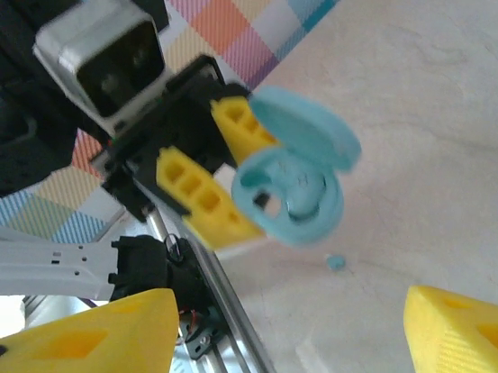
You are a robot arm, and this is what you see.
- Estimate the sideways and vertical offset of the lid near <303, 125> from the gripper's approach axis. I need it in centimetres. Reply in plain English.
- Go 0.6 centimeters to the right and 2.5 centimeters up.
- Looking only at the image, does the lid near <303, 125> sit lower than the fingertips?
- No.
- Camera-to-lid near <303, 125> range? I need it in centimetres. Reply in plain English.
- Somewhere near 14.7 centimeters.
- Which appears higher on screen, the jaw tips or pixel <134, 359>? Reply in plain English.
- The jaw tips are higher in the picture.
